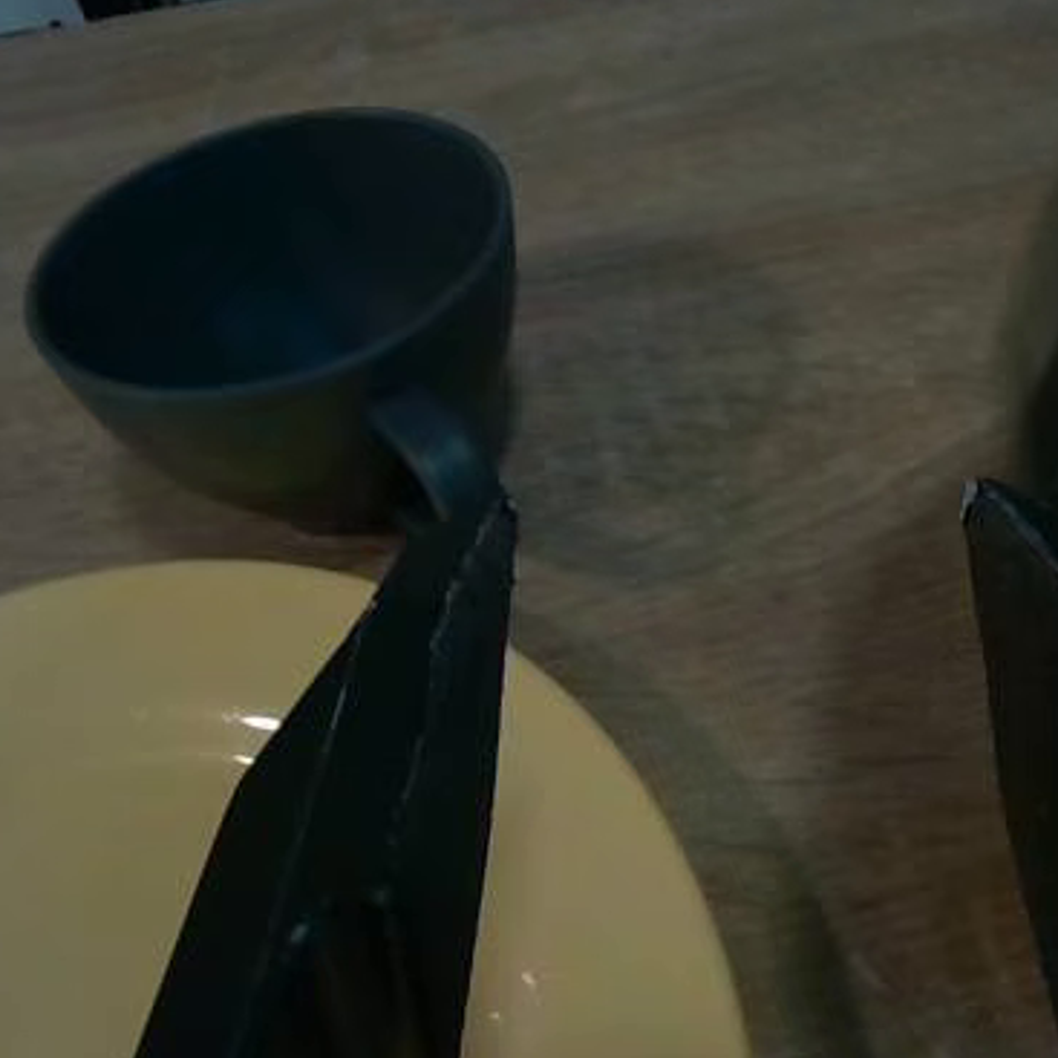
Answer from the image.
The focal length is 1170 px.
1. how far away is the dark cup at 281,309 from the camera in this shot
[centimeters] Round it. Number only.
27
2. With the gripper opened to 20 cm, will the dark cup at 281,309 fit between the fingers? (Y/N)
Y.
